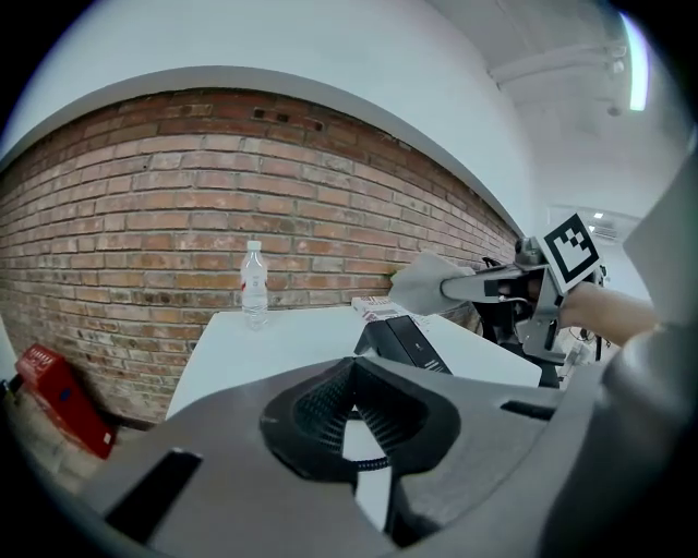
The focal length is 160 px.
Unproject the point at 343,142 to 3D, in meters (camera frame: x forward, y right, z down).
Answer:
(0.477, -0.026, -0.473)

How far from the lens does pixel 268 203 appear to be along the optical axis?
437mm

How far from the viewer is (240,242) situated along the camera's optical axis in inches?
16.83

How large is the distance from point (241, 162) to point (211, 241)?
24.6cm

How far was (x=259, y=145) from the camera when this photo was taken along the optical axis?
0.374 meters

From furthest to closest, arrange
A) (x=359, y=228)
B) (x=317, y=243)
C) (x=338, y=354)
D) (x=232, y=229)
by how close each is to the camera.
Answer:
1. (x=359, y=228)
2. (x=317, y=243)
3. (x=232, y=229)
4. (x=338, y=354)

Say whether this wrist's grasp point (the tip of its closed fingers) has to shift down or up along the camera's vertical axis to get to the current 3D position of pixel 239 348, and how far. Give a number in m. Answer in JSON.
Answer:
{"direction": "down", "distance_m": 0.105}

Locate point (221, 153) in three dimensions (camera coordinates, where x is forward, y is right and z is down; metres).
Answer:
(0.334, -0.371, -0.362)

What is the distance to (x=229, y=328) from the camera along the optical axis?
37.2 cm

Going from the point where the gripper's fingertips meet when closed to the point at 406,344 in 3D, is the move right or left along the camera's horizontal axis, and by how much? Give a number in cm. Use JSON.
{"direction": "right", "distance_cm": 9.8}

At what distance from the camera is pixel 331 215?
529 mm

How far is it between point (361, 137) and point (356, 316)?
655 mm

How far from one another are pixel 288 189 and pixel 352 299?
1.475 feet

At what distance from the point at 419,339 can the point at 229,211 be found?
58.8 cm

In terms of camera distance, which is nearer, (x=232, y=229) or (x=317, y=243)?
(x=232, y=229)

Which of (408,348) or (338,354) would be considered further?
(338,354)

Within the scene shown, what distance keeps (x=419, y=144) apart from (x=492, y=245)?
1195mm

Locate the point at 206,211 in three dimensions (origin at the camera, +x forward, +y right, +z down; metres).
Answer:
(0.362, -0.409, -0.188)

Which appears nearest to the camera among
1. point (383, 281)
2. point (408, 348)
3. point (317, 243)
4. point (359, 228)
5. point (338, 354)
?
point (408, 348)

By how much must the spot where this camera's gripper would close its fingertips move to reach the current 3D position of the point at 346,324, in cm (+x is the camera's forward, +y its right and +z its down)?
(39.5, -2.2, 9.2)

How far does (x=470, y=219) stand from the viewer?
913mm

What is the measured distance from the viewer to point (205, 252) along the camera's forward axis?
38.7cm

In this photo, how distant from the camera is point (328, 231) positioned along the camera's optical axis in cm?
54.0

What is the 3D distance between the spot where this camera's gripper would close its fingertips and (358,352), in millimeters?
278

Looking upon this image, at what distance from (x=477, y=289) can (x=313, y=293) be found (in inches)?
19.36

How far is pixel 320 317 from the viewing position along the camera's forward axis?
52.2 cm

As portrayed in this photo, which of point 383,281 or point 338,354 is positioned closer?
point 338,354
